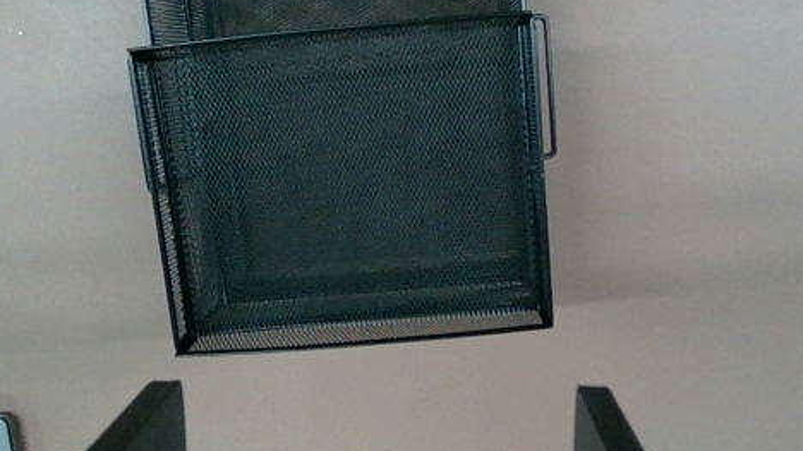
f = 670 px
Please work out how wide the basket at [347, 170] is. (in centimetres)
25 cm, roughly.
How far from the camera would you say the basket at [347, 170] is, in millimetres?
553 mm, roughly.
